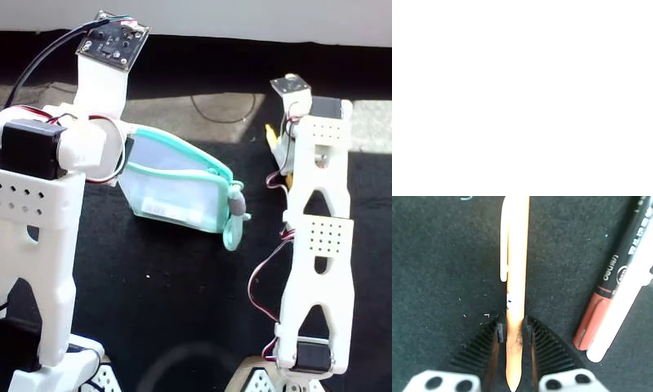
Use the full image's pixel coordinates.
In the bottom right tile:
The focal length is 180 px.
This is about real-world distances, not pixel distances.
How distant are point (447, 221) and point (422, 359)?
126 millimetres

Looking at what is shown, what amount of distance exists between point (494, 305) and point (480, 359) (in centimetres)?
6.2

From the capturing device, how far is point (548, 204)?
0.116 m

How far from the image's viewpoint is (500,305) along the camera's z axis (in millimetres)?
148

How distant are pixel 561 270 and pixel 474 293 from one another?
0.068m

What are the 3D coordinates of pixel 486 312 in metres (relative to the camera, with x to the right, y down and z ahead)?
(-0.027, 0.018, 0.151)

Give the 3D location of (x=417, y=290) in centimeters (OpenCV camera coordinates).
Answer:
(-7.9, -0.1, 14.3)

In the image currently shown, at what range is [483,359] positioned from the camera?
9.0cm

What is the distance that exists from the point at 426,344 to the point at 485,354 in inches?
3.85

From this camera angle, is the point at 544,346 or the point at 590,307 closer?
the point at 544,346

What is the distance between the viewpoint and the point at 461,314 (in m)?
0.152

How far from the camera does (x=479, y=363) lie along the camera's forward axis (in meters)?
0.088

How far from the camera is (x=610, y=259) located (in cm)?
13.1

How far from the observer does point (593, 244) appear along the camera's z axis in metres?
0.125

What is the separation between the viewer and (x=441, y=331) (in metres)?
0.159
